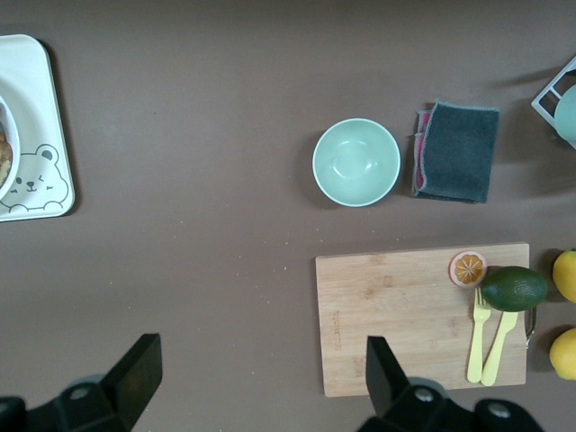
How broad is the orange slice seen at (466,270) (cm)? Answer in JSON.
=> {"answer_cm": 5.7}
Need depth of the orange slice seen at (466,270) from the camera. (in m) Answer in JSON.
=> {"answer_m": 0.533}
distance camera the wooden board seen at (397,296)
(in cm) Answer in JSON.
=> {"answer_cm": 54.5}
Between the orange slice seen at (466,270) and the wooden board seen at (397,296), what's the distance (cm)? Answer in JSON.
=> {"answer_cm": 11.3}
